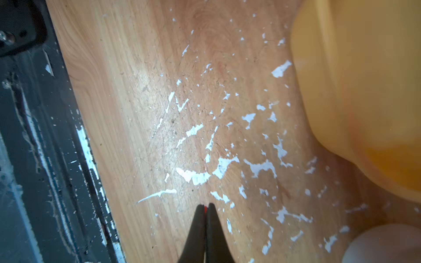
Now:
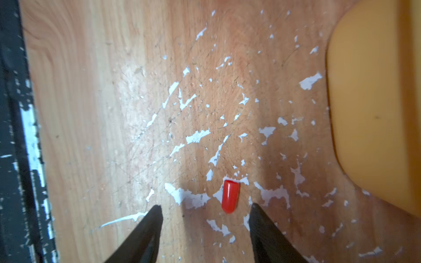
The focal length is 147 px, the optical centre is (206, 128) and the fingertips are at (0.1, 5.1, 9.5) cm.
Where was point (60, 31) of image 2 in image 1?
[90, 72]
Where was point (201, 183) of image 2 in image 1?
[202, 165]
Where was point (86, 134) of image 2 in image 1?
[118, 140]
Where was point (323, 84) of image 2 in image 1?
[293, 70]
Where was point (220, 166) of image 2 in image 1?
[215, 150]
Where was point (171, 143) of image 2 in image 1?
[176, 138]
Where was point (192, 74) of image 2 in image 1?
[183, 83]
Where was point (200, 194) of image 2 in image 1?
[203, 173]
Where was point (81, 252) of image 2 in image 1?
[128, 221]
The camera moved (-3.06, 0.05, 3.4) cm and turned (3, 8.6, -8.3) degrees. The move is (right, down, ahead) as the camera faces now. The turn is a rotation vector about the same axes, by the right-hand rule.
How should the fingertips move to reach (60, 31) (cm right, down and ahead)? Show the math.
Match in image 1: (90, 72)
Lens distortion: small
With the camera's turn undone = (90, 72) rotated by (-3, -8.6, 8.3) degrees = (63, 54)
Shift in y = 54 − 31 = 23 px
Pixels from centre = 54 − 128 = -74 px
Depth = (focal length × move down − pixels from centre × move ahead) / shift = (147 × 0.05 − (-74) × 3.4) / 23 = (7.35 − (-251.6)) / 23 = 258.95 / 23 = 11.3 cm
Right of the camera ≈ -11.2 cm
Down from the camera ≈ -6.9 cm
Offset = (right, down, depth) − fingertips = (-11.2, -6.9, 11.3) − (0.1, 5.1, 9.5) = (-11.3, -12.0, 1.8) cm
If I closed now, would that point be between the fingertips? no
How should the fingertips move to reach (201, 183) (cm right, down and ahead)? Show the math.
Match in image 1: (202, 165)
Lens distortion: small
With the camera's turn undone = (202, 165) rotated by (-3, -8.6, 8.3) degrees = (173, 171)
Shift in x = 173 − 201 = -28 px
Pixels from centre = 173 − 206 = -33 px
Depth = (focal length × move right − pixels from centre × move ahead) / shift = (147 × (-3.06) − (-33) × 3.4) / (-28) = (-449.82 − (-112.2)) / (-28) = -337.62 / (-28) = 12.1 cm
Right of the camera ≈ -0.4 cm
Down from the camera ≈ 4.2 cm
Offset = (right, down, depth) − fingertips = (-0.4, 4.2, 12.1) − (0.1, 5.1, 9.5) = (-0.5, -0.9, 2.6) cm
If I closed now, would that point be between the fingertips? no
